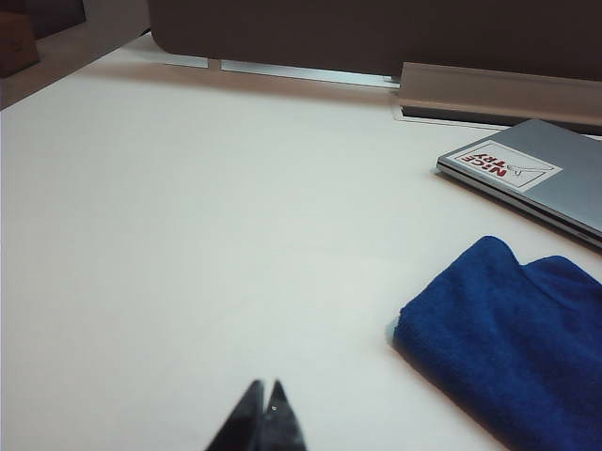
What's the forward offset of the white-red sticker at pixel <507, 166> from the fingertips along the tool axis?
a. 37.7 centimetres
b. 17.8 centimetres
Answer:
a. 37.7 centimetres
Exercise: find the lateral displacement from the fingertips to the white-red sticker at pixel <507, 166>.
a. 22.1 centimetres right
b. 22.1 centimetres left
Answer:
a. 22.1 centimetres right
Estimate the distance from the camera to the rag at pixel <522, 334>.
a. 13.6 centimetres
b. 26.8 centimetres
Answer:
b. 26.8 centimetres
Relative to where the hand is now, is the rag at pixel <522, 334> left or right?
a. right
b. left
Answer:
a. right
